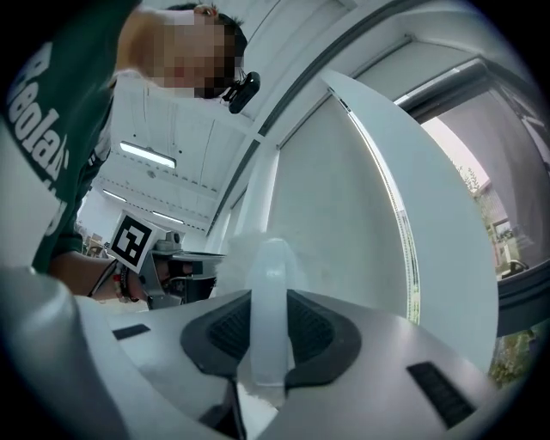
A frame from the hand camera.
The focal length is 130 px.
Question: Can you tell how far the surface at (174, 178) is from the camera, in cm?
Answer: About 226.2 centimeters.

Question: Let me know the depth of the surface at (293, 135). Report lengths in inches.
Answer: About 44.1 inches.

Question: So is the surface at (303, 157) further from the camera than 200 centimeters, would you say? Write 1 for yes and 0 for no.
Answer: 0

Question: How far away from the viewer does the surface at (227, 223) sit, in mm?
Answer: About 2489 millimeters.

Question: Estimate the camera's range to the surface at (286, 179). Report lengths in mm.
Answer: About 908 millimeters.

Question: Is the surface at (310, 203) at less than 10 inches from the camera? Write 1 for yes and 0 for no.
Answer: 0

